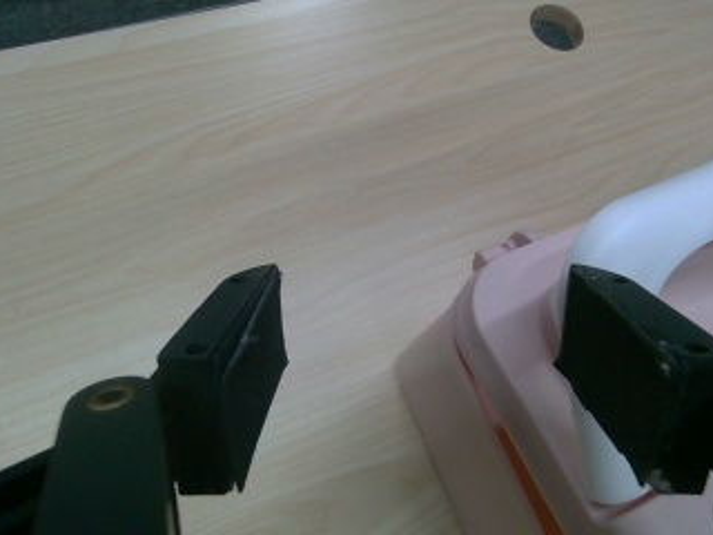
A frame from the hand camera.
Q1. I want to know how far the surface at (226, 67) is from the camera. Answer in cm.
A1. 34.8 cm.

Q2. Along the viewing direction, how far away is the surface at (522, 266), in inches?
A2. 6.8 in.

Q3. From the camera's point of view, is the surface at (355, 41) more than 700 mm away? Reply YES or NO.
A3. NO.

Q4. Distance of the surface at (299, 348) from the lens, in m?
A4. 0.294 m.

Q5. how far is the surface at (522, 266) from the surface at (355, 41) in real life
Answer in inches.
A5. 10.6 in.

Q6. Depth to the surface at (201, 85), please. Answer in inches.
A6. 13.4 in.

